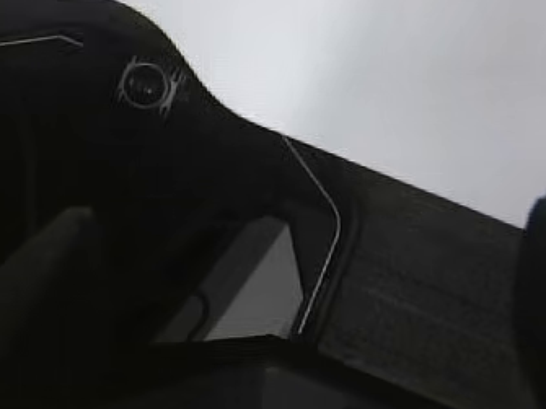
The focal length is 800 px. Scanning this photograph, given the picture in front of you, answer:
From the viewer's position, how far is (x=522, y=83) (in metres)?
0.30

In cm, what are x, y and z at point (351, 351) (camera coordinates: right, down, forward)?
(11.0, 20.3, 114.9)

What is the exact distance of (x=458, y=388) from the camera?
1141 mm

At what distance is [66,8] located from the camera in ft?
3.33

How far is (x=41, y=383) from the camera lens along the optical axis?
0.10 m

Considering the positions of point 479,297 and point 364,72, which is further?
point 479,297

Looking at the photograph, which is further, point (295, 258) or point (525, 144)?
point (295, 258)

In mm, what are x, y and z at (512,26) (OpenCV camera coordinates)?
(91, -67, 296)

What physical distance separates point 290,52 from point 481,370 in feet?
3.01

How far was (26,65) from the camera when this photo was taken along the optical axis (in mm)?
1009

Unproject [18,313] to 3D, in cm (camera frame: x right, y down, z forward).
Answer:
(-2.8, 1.2, 9.3)

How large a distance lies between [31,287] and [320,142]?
0.730 ft

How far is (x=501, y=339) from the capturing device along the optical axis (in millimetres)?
1116

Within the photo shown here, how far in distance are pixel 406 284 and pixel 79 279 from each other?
3.382 feet

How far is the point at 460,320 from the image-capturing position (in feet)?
3.67

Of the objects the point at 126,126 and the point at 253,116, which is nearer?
the point at 253,116

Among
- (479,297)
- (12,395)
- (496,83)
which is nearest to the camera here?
(12,395)

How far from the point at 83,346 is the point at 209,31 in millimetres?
213

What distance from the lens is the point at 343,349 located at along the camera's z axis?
3.773 ft

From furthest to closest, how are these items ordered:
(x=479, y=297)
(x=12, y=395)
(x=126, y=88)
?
(x=479, y=297) → (x=126, y=88) → (x=12, y=395)

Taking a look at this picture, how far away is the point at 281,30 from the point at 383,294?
852mm

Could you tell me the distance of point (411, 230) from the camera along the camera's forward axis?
109.0 centimetres

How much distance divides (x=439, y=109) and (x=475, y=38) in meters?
0.03
